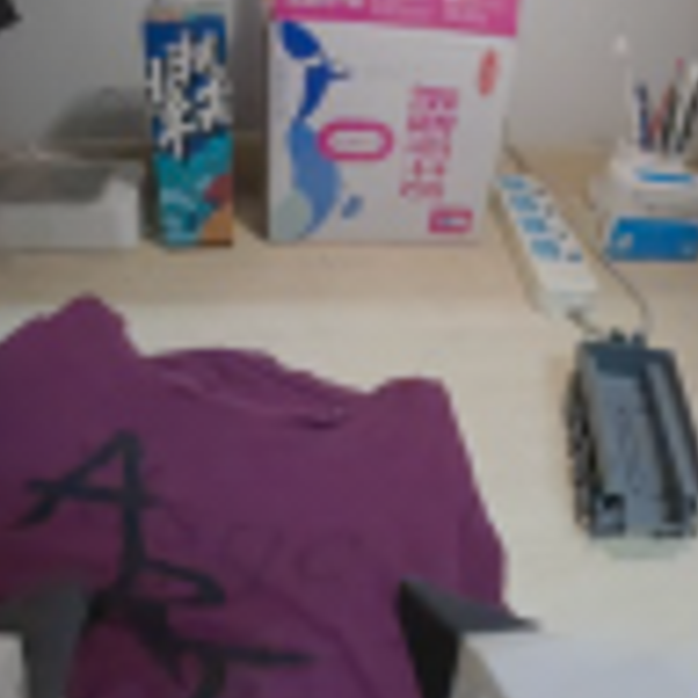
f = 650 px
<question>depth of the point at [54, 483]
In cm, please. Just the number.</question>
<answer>38.6</answer>
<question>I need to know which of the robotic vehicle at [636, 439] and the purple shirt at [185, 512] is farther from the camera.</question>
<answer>robotic vehicle</answer>
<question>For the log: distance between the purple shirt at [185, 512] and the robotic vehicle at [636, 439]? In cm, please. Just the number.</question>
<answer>34.4</answer>
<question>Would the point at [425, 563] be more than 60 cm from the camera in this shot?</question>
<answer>No</answer>
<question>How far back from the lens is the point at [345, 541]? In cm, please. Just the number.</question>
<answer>38.4</answer>
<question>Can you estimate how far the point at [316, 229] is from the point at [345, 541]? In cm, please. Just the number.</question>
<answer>33.3</answer>
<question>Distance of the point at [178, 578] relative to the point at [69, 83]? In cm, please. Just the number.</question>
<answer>57.2</answer>
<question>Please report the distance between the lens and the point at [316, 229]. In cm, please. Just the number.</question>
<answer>61.5</answer>
